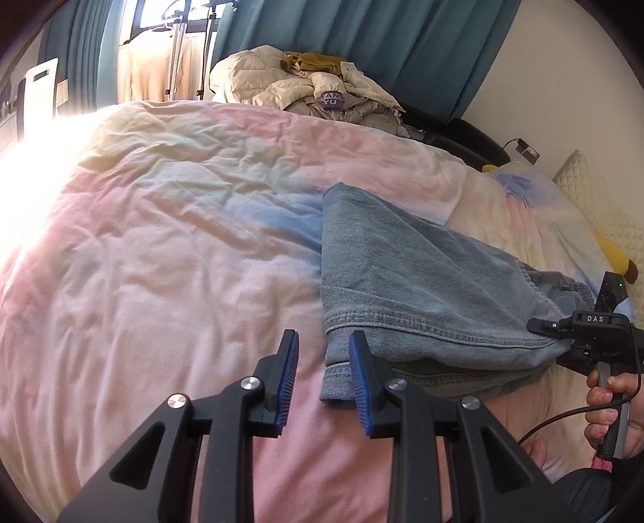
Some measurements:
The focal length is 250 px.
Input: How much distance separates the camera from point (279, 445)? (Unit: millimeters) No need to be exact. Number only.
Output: 135
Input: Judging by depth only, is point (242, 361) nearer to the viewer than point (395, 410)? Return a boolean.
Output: false
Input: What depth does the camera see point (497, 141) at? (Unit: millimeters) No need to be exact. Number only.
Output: 1160
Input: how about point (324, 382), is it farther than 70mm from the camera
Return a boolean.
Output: true
